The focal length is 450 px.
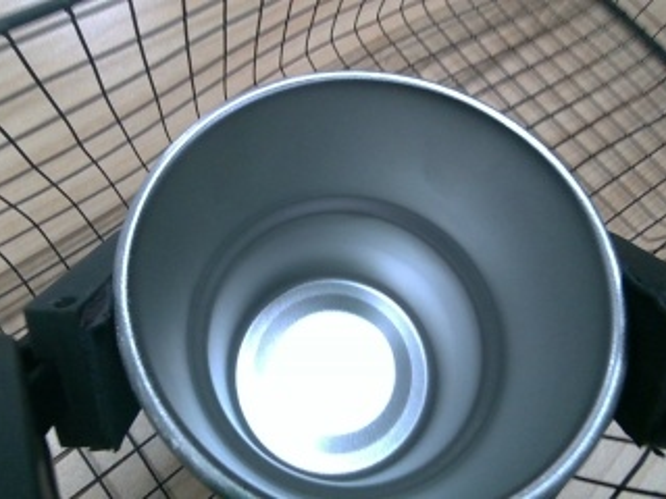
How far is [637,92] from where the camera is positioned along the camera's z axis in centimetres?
21.6

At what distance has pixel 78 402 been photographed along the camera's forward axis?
2.78 inches

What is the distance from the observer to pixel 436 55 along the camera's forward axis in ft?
0.680

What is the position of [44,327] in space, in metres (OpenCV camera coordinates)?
(-0.042, 0.011, 0.066)

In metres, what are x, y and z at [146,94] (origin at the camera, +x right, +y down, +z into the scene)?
(-0.075, -0.063, 0.182)

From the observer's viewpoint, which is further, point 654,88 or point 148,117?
point 654,88

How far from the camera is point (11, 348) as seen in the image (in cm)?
6.5

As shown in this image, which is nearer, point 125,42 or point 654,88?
point 125,42

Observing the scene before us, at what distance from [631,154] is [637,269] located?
0.158 meters

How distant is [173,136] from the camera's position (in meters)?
0.178

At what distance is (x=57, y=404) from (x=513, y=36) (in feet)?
0.765

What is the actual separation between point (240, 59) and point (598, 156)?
6.44 inches

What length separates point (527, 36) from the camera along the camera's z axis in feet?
0.713

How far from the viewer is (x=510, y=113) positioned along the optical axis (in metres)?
0.201

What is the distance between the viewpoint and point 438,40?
0.210m

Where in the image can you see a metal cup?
(365, 302)

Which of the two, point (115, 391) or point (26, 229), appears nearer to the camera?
point (115, 391)
